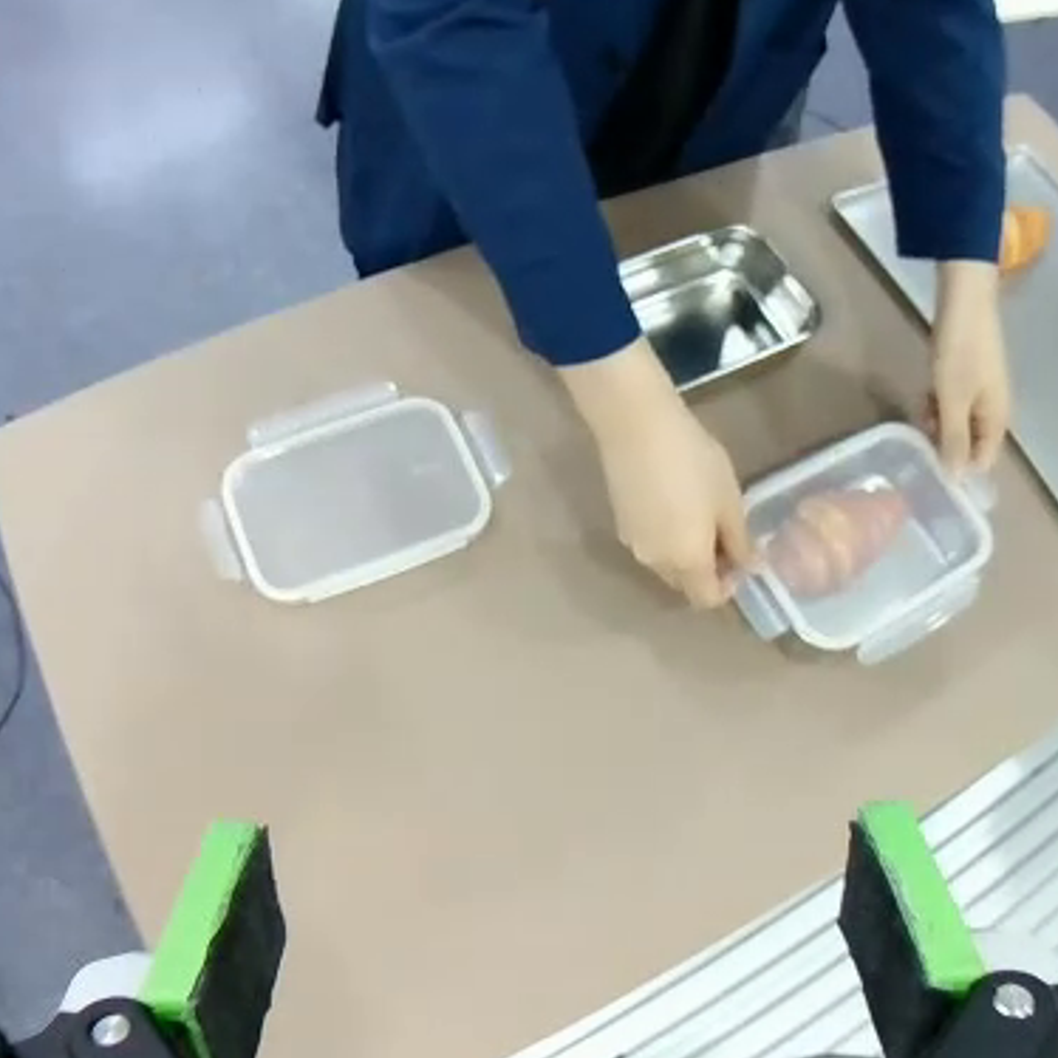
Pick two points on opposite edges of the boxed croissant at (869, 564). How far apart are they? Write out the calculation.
Physical size ~ 16.1 cm
Edge pixels: (814, 453), (909, 642)
Size in the image = sqrt((909 - 814)**2 + (642 - 453)**2) = 212 px
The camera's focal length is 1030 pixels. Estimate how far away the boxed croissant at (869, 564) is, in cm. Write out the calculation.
Distance = focal length * physical size / size in the image = 1030 * 16.1 / 212 = 78.2 cm
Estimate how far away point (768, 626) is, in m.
0.73
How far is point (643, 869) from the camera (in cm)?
67.3
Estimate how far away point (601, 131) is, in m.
0.86
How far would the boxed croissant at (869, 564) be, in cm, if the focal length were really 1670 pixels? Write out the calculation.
Distance = focal length * physical size / size in the image = 1670 * 16.1 / 212 = 126.8 cm
